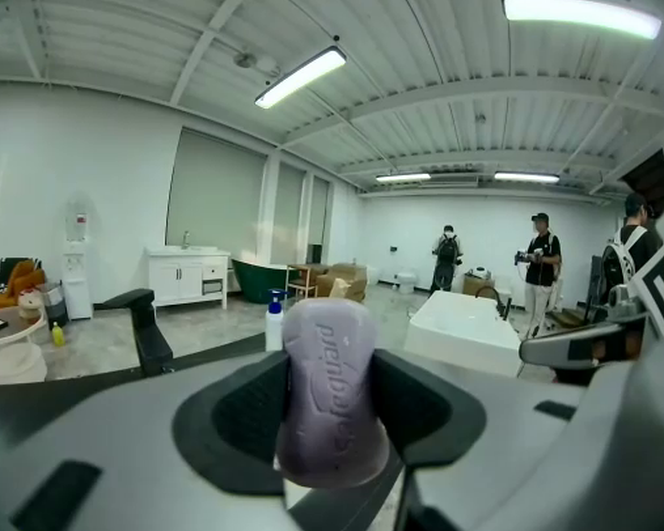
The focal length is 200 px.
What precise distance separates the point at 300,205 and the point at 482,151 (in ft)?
11.215

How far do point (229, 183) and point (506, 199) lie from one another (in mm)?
5316

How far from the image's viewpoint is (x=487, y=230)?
354.0 cm

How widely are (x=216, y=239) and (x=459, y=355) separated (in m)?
3.115

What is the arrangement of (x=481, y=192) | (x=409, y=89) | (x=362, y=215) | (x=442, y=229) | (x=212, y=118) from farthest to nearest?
(x=362, y=215) > (x=442, y=229) > (x=481, y=192) > (x=212, y=118) > (x=409, y=89)

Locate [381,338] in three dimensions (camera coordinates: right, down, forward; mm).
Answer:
(557, 815, 2107)

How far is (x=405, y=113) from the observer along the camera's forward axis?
6.742ft

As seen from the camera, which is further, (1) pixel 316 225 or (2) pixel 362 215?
(2) pixel 362 215

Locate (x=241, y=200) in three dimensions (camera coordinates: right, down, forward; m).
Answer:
(-1.449, -1.040, 2.891)

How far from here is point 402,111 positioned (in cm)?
203.7

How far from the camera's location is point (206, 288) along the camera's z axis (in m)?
2.157

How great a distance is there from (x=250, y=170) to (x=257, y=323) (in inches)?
95.88

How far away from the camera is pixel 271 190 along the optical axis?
3.185 meters

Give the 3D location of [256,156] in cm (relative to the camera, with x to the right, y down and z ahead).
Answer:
(-127.8, -184.8, 292.4)

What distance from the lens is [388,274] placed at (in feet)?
16.150

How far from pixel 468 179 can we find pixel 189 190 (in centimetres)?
486.9

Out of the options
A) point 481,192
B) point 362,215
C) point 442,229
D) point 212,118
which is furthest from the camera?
point 362,215

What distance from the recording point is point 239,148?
8.730 ft

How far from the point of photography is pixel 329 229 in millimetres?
4447

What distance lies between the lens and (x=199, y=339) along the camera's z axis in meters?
1.565

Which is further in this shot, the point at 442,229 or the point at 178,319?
the point at 442,229

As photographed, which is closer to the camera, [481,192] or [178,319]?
[178,319]

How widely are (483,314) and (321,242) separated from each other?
3.584m
